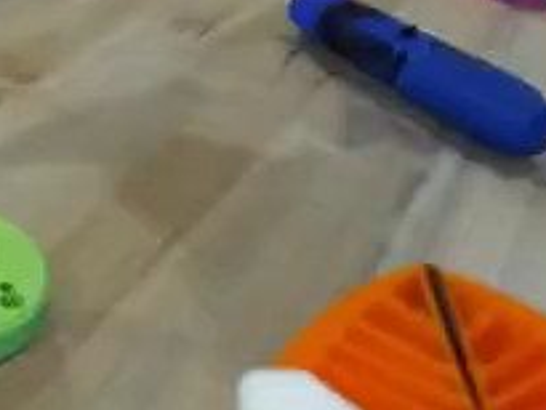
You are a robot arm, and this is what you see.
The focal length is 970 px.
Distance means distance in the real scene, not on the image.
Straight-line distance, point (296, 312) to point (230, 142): 5.9 in.
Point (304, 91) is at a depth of 25.3 in.
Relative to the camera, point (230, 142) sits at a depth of 22.3 in.
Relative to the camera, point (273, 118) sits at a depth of 23.8 in.
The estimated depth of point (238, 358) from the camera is 16.2 in.
